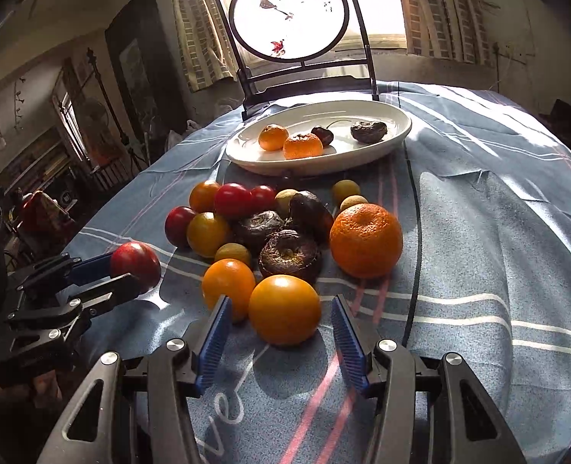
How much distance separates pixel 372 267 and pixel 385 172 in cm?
14.4

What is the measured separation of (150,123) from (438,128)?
1.909 meters

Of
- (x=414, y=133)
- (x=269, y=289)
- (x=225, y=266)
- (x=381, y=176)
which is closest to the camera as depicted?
(x=269, y=289)

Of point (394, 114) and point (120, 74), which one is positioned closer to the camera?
point (394, 114)

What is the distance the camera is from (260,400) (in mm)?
90

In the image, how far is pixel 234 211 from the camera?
187 millimetres

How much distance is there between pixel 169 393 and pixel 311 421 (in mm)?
63

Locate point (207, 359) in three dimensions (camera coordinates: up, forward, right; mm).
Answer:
(-47, 74, -29)

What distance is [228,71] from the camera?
3.538ft

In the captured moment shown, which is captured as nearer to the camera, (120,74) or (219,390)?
(219,390)

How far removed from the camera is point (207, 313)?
0.486 ft

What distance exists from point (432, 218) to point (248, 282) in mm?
142

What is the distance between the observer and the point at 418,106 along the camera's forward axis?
15.37 inches

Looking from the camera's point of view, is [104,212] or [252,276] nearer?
[252,276]

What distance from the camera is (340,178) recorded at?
0.784ft

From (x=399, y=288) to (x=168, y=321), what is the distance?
0.512 ft

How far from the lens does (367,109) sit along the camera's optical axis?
1.101 feet

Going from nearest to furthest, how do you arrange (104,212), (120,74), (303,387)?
(303,387), (104,212), (120,74)

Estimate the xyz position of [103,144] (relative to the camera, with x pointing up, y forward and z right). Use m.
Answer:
(1.015, 1.933, -2.041)

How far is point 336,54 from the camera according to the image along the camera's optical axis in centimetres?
96.8

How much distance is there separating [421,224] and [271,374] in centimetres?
14.9

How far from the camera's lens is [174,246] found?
0.735ft

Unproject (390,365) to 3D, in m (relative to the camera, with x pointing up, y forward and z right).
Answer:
(-0.043, 0.062, 0.034)
